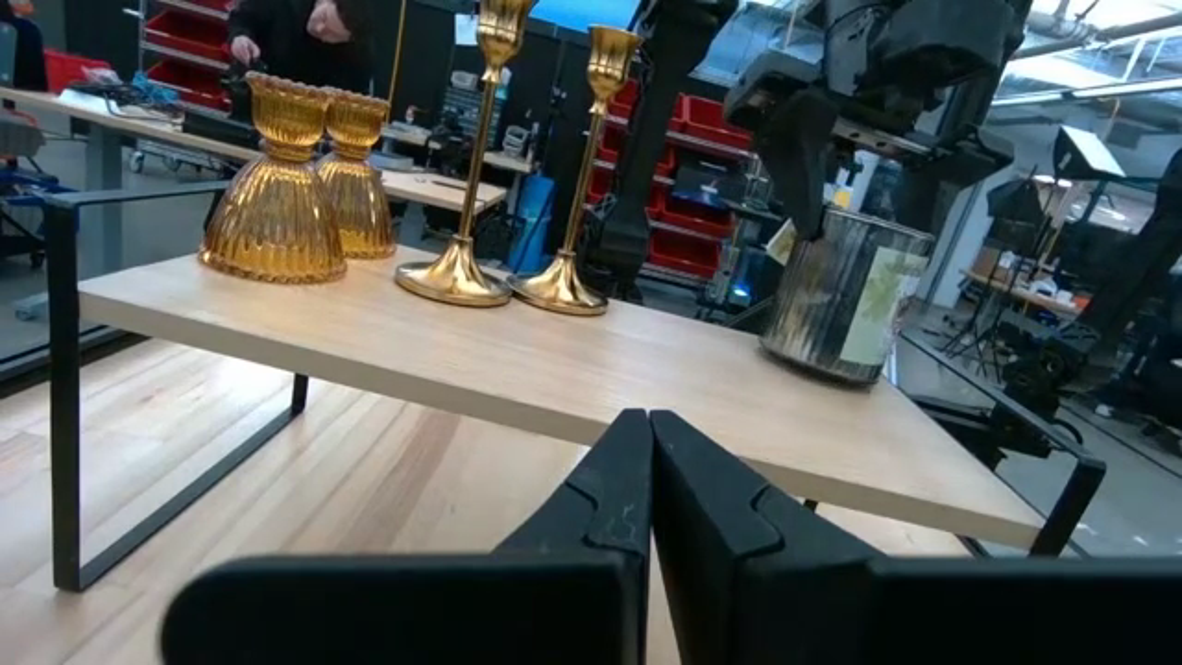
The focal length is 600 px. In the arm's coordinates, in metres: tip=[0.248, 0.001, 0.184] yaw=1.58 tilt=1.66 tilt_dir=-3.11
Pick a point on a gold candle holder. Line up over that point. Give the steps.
Gold candle holder: pixel (556, 292)
Going straight down, the gripper lands: below the image
Offset right in the image ≈ -0.028 m
Offset up in the image ≈ 0.262 m
Image right, in the arm's axes = (cos(yaw), sin(yaw)) = (cos(1.58), sin(1.58)) = (-0.009, 1.000)
Image up, in the arm's axes = (-sin(yaw), cos(yaw)) = (-1.000, -0.009)
Move = offset right · image right + offset up · image up = -0.028 · (-0.009, 1.000) + 0.262 · (-1.000, -0.009) = (-0.262, -0.030) m
Goal = tip + move = (0.248, 0.001) + (-0.262, -0.030) = (-0.014, -0.029) m
Distance to move = √((-0.262)² + (-0.030)²) = 0.264 m
Lined up before the move (within 0.02 m)? 0.264 ≥ 0.02, so no
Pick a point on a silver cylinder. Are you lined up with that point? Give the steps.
Silver cylinder: pixel (856, 270)
Going straight down, the gripper lands: below the image
Offset right in the image ≈ 0.128 m
Offset up in the image ≈ 0.226 m
Image right, in the arm's axes = (cos(yaw), sin(yaw)) = (cos(1.58), sin(1.58)) = (-0.009, 1.000)
Image up, in the arm's axes = (-sin(yaw), cos(yaw)) = (-1.000, -0.009)
Move = offset right · image right + offset up · image up = 0.128 · (-0.009, 1.000) + 0.226 · (-1.000, -0.009) = (-0.227, 0.126) m
Goal = tip + move = (0.248, 0.001) + (-0.227, 0.126) = (0.021, 0.127) m
Distance to move = √((-0.227)² + 0.126²) = 0.260 m
Lined up (within 0.02 m)? 0.260 ≥ 0.02, so no
